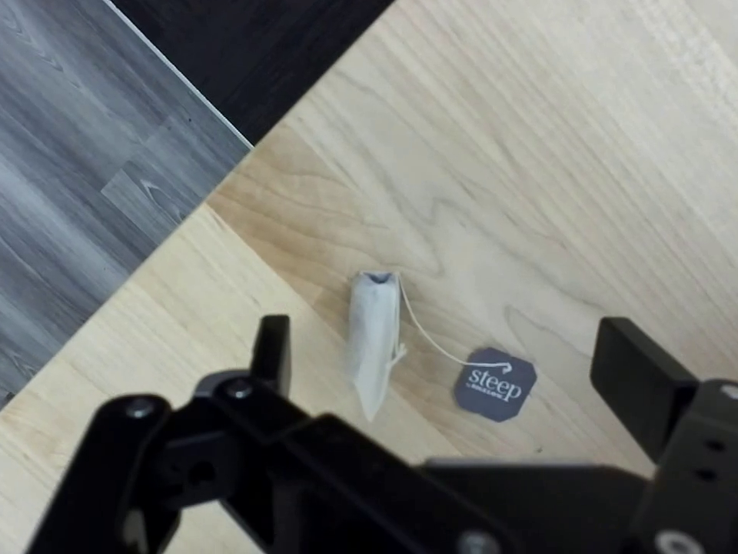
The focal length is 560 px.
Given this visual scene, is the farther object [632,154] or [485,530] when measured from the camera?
[632,154]

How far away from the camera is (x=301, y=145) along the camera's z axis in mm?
206

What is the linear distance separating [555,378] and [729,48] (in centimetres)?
13.2

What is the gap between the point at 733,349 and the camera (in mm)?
226

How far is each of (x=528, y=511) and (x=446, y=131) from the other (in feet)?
0.488

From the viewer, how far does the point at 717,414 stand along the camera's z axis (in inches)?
4.39

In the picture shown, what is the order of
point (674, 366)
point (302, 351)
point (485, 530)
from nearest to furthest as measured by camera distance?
point (485, 530) < point (674, 366) < point (302, 351)

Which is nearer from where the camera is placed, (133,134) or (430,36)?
(430,36)

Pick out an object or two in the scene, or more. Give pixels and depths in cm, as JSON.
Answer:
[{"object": "tea bag", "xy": [373, 339], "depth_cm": 19.4}]

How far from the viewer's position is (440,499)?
0.251 ft

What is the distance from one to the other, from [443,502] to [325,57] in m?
1.046

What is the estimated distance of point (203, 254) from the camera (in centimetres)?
21.4

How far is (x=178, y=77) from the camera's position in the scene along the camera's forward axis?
1.027 meters

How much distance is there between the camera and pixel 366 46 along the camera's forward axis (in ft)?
0.656

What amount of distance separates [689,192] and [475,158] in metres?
0.079

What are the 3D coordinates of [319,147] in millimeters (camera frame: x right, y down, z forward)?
(-18, -48, 206)

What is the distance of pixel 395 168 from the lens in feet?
0.685

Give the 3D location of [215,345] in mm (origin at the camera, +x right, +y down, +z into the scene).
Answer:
(-61, 27, 221)
